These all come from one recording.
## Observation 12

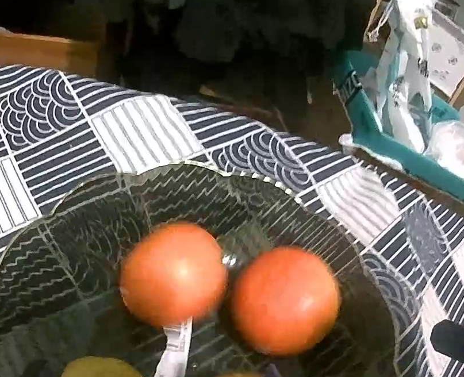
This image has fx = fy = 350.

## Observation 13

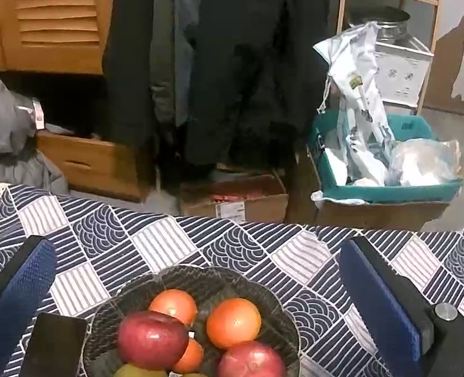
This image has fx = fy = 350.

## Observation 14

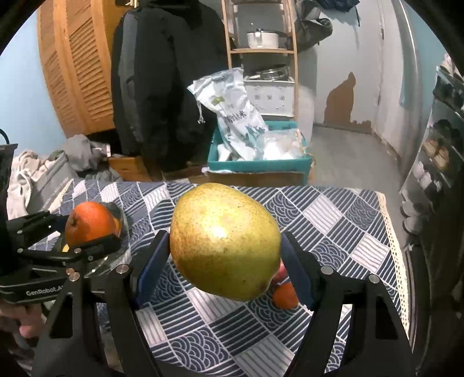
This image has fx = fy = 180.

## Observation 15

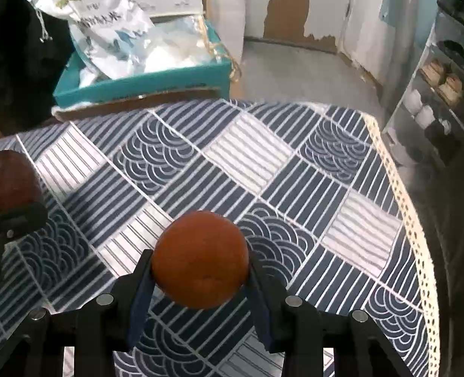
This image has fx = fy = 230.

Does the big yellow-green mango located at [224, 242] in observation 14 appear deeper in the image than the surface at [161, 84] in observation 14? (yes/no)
no

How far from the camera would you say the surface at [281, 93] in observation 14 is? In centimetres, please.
66.3 centimetres

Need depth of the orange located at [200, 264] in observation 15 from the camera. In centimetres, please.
9.0 centimetres

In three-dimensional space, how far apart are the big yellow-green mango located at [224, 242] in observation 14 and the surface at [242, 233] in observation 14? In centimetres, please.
1.1 centimetres

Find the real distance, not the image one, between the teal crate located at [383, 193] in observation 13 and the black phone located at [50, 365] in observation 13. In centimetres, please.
65.7 centimetres

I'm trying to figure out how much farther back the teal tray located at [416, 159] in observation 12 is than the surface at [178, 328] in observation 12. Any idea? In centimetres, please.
30.2 centimetres

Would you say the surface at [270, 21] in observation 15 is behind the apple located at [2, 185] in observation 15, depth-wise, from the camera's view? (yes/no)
yes

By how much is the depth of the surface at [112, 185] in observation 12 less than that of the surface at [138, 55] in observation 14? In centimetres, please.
21.5 centimetres

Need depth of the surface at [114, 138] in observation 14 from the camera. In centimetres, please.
102.0 centimetres

